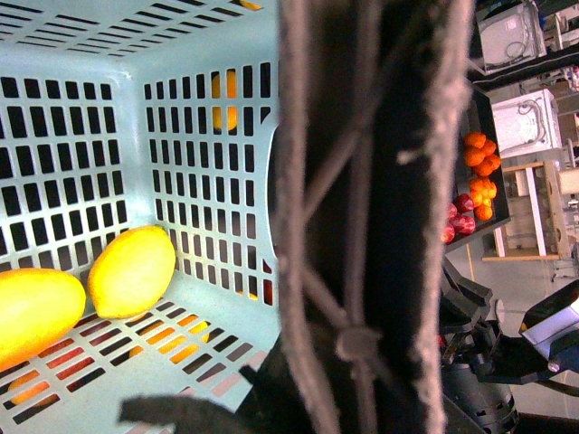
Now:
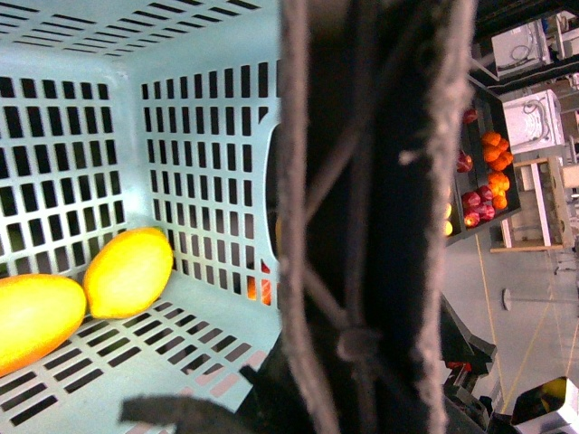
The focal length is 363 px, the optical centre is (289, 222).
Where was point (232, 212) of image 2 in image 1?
[233, 212]
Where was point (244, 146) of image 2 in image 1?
[246, 146]
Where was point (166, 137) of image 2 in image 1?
[169, 137]
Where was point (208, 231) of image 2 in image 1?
[210, 230]
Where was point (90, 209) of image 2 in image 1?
[93, 208]
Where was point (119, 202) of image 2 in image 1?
[122, 202]
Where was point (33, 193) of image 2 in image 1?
[36, 192]
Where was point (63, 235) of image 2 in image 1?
[66, 235]
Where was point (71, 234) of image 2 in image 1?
[74, 234]
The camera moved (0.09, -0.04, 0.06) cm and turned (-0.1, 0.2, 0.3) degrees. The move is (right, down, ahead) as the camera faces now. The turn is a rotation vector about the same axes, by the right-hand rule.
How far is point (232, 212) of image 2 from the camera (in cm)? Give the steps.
Match in image 1: (233, 212)
Lens distortion: small
Corrected for the turn = (233, 212) rotated by (0.1, -0.2, -0.3) degrees = (232, 212)
Disparity in x = 232 - 232 = 0 px, too small to triangulate
Depth ~ 29.2 cm
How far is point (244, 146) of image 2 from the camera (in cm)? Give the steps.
Match in image 1: (246, 146)
Lens distortion: small
Corrected for the turn = (246, 146) rotated by (0.1, -0.2, -0.3) degrees = (244, 146)
Disparity in x = 244 - 244 = 0 px, too small to triangulate
Depth ~ 27.0 cm
